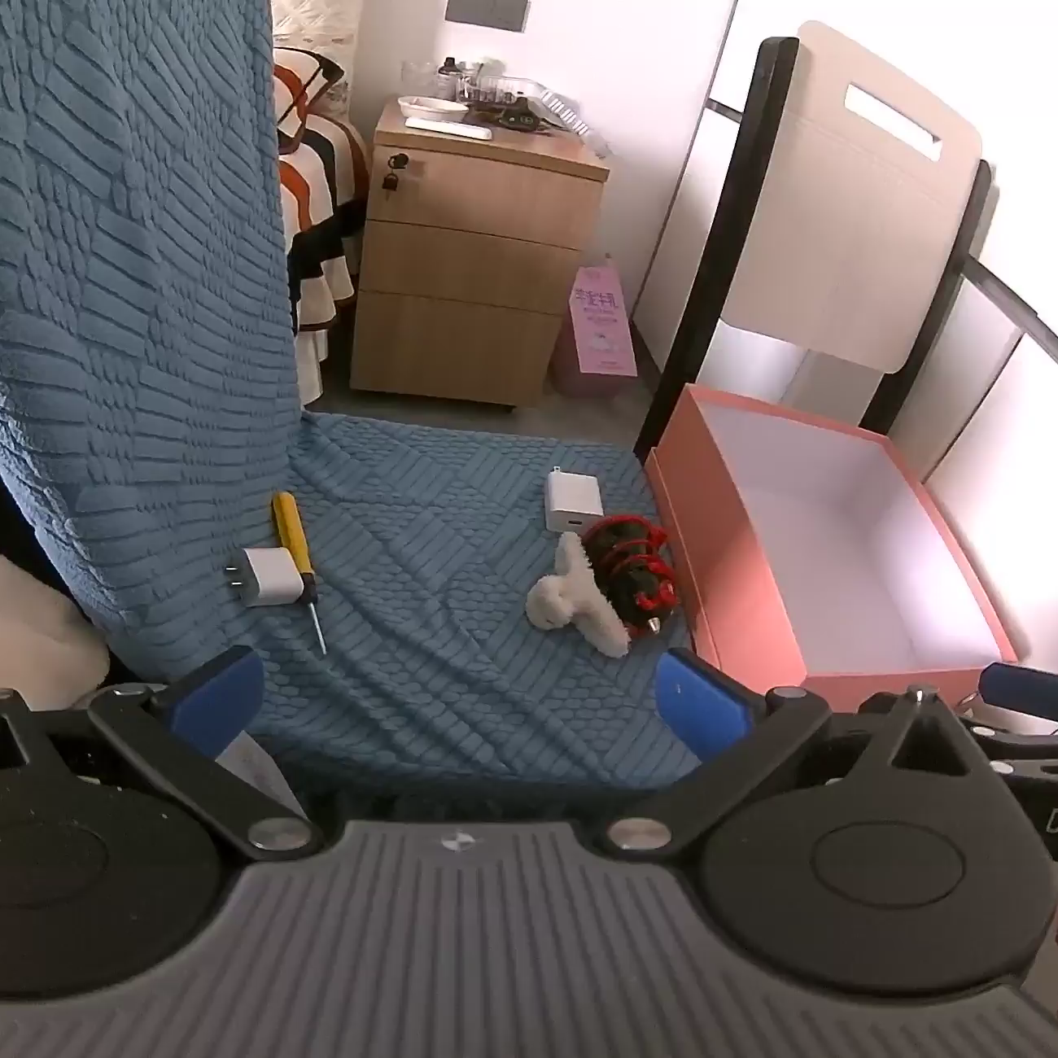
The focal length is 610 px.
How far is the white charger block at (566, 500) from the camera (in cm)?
58.8
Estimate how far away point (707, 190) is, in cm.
121.5
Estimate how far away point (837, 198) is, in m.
0.468
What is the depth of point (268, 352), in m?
0.489
